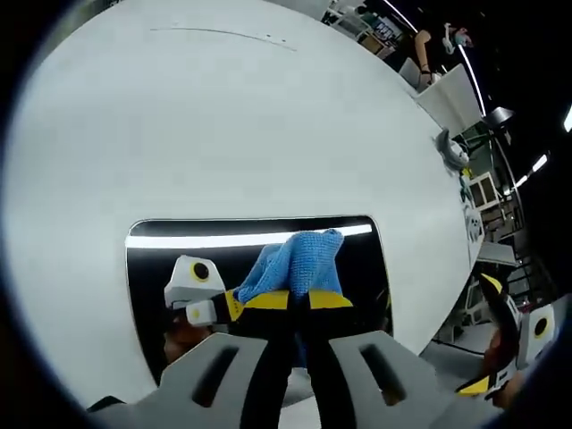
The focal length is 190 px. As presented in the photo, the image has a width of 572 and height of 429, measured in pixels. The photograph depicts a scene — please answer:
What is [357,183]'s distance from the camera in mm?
216

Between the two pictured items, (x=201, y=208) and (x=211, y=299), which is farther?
(x=201, y=208)

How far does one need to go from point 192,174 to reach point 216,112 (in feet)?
0.249

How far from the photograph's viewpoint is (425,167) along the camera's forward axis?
38.2cm

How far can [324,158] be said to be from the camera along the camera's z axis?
20.3cm

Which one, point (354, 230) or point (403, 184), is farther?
point (403, 184)

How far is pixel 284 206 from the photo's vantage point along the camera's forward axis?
0.522ft

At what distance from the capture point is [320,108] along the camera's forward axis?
0.780 feet

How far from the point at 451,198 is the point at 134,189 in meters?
0.713

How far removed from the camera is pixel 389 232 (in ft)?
0.715

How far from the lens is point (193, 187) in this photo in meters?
0.128

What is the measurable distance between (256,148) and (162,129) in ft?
0.307

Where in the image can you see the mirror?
(179, 246)

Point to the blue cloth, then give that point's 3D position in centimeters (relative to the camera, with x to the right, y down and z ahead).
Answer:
(299,259), at (0.4, 2.9, 11.7)

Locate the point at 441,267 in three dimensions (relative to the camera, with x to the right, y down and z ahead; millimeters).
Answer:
(288, 107, 277)

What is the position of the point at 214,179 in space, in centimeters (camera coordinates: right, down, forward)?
(-6.2, -2.7, 13.8)

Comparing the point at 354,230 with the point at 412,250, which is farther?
the point at 412,250

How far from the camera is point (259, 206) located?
149 millimetres

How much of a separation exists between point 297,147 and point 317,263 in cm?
12.5
